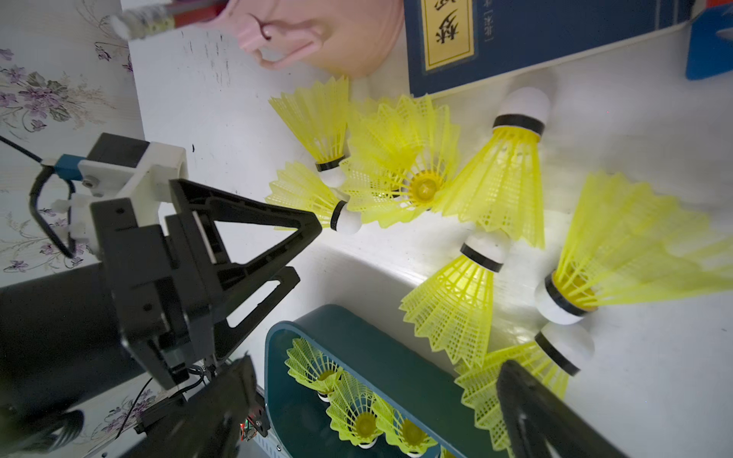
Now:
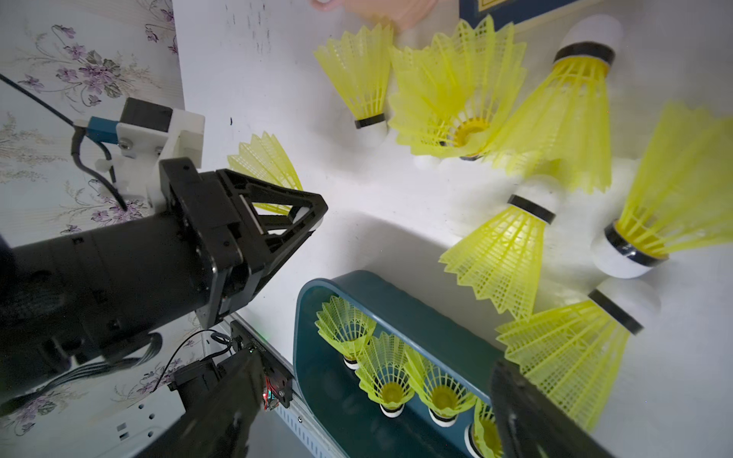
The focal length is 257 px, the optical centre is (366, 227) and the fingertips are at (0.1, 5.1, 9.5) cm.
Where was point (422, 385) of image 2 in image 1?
[392, 420]
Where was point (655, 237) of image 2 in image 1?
[585, 293]
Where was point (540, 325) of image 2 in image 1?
[493, 368]
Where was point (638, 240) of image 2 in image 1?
[571, 294]
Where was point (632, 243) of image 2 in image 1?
[566, 297]
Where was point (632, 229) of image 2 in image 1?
[565, 284]
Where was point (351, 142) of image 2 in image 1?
[314, 181]
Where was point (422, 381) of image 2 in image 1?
[392, 416]
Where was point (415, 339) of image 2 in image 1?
[379, 385]
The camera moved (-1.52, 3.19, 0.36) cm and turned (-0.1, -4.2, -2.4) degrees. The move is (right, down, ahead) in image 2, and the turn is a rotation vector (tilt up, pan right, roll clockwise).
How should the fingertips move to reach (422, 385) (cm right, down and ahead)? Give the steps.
In image 1: (392, 420)
Lens distortion: small
With the camera's turn undone = (392, 420) rotated by (0.1, 4.2, 2.4) degrees = (403, 422)
Disparity in y = 422 - 385 = 37 px
Pixels from centre = 422 - 227 = 195 px
Depth = (focal length · move down - pixels from centre · move ahead) / disparity = (257 · 3.19 - 195 · 0.36) / 37 = (819.83 - 70.2) / 37 = 749.63 / 37 = 20.3 cm
Right of the camera ≈ 4.4 cm
Down from the camera ≈ 11.6 cm
Offset = (right, down, depth) - fingertips = (4.4, 11.6, 20.3) - (0.1, 5.1, 9.5) = (4.3, 6.5, 10.8) cm
Between the fingers? no
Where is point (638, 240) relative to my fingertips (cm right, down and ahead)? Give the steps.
In image 1: (571, 294)
Lens distortion: small
With the camera's turn undone = (571, 294) rotated by (0.1, 4.2, 2.4) degrees = (600, 307)
Disparity in y = 307 - 240 = 67 px
Pixels from centre = 307 - 227 = 80 px
Depth = (focal length · move down - pixels from centre · move ahead) / disparity = (257 · 3.19 - 80 · 0.36) / 67 = (819.83 - 28.8) / 67 = 791.03 / 67 = 11.8 cm
Right of the camera = (x - centre x) · depth / focal length = (638 - 366) · 11.8 / 257 = 12.5 cm
Down from the camera = (y - centre y) · depth / focal length = (240 - 227) · 11.8 / 257 = 0.6 cm
Offset = (right, down, depth) - fingertips = (12.5, 0.6, 11.8) - (0.1, 5.1, 9.5) = (12.4, -4.5, 2.3) cm
Between the fingers? no
